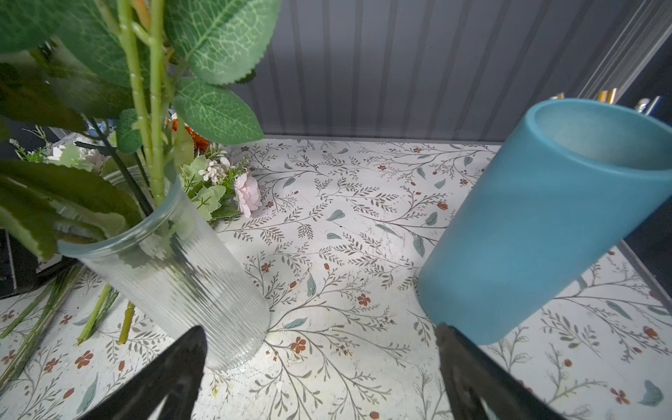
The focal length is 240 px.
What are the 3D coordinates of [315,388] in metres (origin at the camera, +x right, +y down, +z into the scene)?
(-0.010, 0.170, 0.236)

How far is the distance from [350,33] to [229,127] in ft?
1.269

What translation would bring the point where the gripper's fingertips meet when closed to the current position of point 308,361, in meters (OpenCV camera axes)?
(-0.019, 0.104, 0.156)

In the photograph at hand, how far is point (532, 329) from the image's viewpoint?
0.850ft

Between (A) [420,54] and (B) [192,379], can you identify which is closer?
(B) [192,379]

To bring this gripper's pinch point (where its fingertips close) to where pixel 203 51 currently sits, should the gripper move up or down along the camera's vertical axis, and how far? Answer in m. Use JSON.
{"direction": "up", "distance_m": 0.110}

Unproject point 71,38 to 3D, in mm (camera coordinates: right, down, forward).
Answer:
(-89, -55, 82)

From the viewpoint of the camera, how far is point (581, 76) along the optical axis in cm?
40.2

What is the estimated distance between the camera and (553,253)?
0.143 meters

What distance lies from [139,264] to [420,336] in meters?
0.268

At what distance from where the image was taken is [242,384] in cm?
24.1

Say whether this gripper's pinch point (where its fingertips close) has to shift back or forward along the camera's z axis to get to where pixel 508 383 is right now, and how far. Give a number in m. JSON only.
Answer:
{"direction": "back", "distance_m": 0.029}

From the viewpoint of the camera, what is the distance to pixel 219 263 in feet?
0.621

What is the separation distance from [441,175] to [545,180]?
1.059ft

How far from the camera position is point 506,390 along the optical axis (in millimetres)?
64

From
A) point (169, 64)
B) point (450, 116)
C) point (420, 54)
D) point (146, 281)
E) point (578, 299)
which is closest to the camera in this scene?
point (169, 64)

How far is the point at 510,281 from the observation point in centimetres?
17.0

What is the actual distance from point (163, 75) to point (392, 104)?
0.451m

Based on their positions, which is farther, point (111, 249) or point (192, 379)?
point (111, 249)

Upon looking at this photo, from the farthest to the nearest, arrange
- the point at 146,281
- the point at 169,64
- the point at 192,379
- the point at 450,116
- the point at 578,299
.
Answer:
the point at 450,116 > the point at 578,299 > the point at 146,281 > the point at 169,64 > the point at 192,379

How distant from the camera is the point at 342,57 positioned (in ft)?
1.424

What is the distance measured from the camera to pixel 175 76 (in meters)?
0.105

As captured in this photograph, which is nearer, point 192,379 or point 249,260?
point 192,379

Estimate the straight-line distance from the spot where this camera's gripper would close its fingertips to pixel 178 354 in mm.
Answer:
52

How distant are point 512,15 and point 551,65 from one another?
11.4 centimetres

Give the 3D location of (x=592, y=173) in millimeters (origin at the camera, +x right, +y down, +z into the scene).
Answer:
(129, -15, 113)

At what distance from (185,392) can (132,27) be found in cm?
12.0
